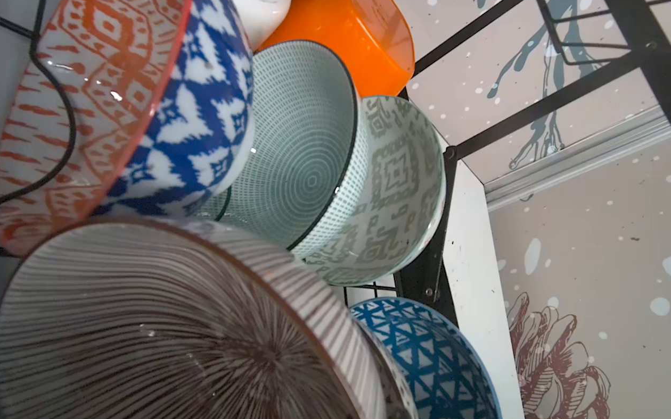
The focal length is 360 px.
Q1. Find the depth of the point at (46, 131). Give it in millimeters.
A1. 168 mm

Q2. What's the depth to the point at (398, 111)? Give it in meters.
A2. 0.224 m

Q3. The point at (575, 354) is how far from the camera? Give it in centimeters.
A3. 49.9 cm

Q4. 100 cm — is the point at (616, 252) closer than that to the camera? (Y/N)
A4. Y

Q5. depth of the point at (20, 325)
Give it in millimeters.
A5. 108 mm

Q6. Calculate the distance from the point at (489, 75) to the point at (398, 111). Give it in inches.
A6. 15.8 in

